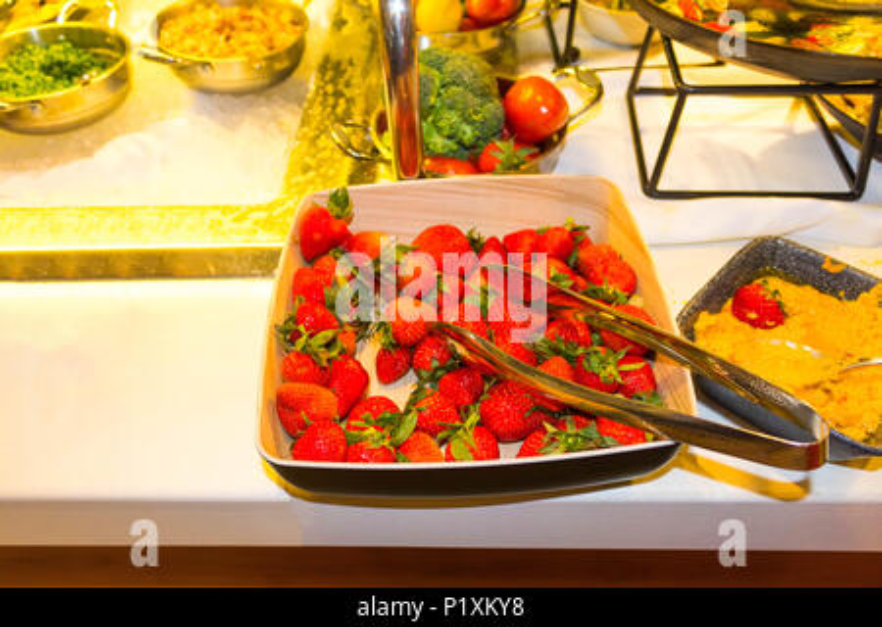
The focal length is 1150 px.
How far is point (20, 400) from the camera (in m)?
0.80
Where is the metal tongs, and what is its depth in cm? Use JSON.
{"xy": [665, 416], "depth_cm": 65.1}
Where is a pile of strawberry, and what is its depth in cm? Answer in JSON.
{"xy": [438, 367], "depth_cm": 74.5}
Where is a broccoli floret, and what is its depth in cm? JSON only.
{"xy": [457, 102], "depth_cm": 91.4}
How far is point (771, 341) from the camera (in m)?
0.77
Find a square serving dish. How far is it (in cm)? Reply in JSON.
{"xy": [489, 218], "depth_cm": 85.1}
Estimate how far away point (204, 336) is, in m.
0.84
